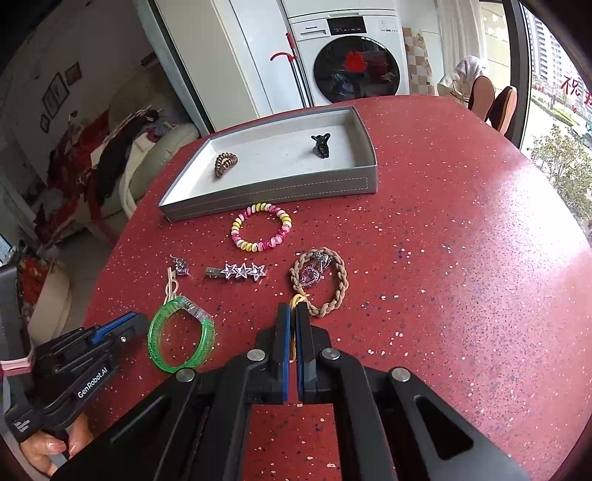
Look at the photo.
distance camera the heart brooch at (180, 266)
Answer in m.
Approx. 0.239 m
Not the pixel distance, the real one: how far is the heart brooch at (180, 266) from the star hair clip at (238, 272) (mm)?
Approx. 84 mm
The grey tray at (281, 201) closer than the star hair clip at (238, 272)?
No
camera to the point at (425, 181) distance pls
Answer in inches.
Approx. 8.8 in
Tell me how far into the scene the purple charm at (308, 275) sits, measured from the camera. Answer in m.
Approx. 0.187 m
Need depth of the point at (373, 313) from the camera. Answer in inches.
Approx. 6.3 in
